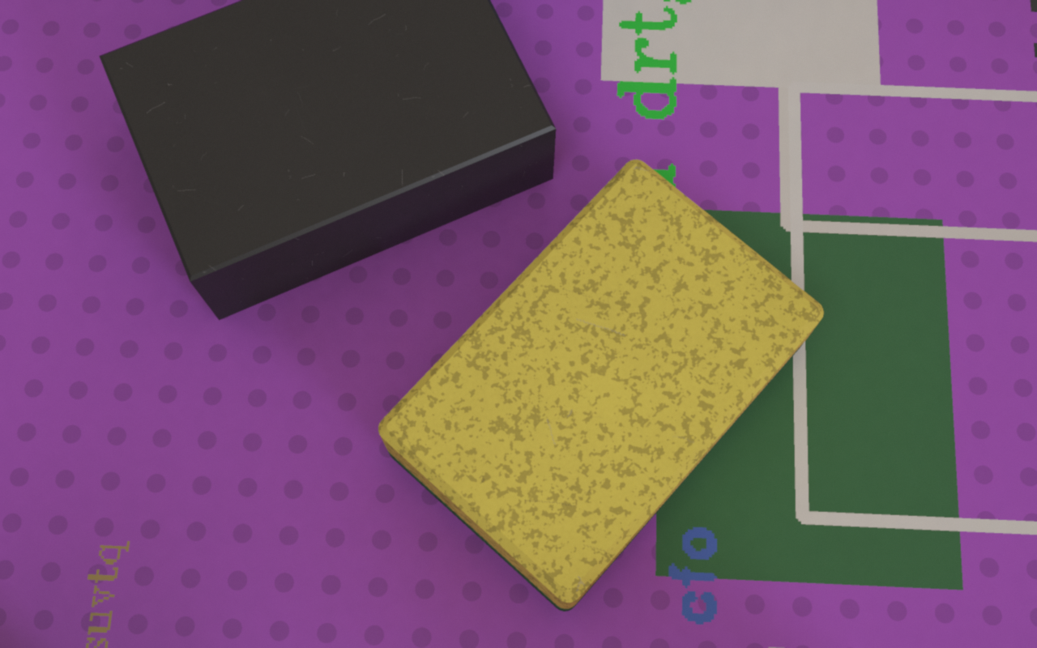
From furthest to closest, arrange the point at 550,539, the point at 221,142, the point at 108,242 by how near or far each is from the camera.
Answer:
the point at 108,242, the point at 221,142, the point at 550,539

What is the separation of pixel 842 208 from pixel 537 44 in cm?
8.8

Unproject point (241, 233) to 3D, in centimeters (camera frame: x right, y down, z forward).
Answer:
(-6.1, -2.0, 28.3)

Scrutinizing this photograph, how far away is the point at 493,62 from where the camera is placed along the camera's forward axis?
0.969ft

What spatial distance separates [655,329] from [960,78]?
0.114 meters

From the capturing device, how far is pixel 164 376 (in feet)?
0.999

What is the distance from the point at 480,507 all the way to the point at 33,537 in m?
0.106

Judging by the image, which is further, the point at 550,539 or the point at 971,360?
the point at 971,360

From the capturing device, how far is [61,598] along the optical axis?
289 mm

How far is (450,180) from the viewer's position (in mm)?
292

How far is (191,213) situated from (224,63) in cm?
3.7

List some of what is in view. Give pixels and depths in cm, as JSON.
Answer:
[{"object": "box", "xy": [325, 133], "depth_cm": 29.0}]

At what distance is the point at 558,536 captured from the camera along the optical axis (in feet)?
0.878

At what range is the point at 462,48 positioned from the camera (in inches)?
11.67

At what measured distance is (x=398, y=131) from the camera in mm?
290

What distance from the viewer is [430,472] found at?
10.72 inches

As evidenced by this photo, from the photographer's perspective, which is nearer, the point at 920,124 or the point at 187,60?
the point at 187,60

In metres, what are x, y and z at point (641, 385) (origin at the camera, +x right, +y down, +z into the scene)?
(0.027, 0.013, 0.277)
